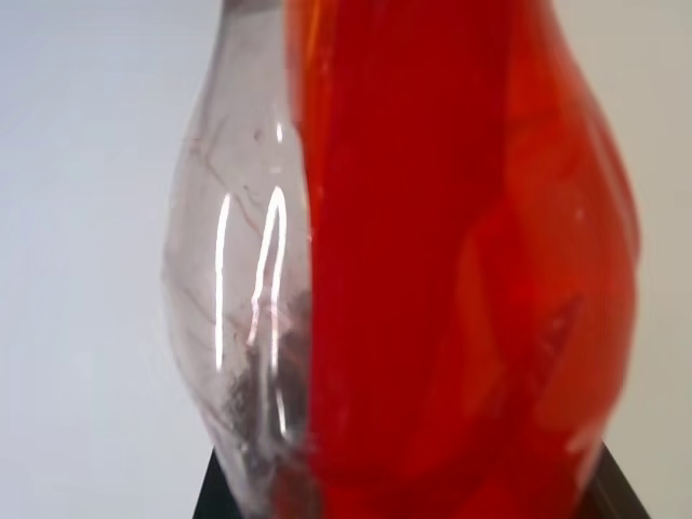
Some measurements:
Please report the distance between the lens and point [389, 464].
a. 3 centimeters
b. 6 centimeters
b.
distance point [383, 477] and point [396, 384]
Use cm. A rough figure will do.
2 centimeters
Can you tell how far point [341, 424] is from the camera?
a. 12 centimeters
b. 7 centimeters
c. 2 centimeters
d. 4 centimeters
b.
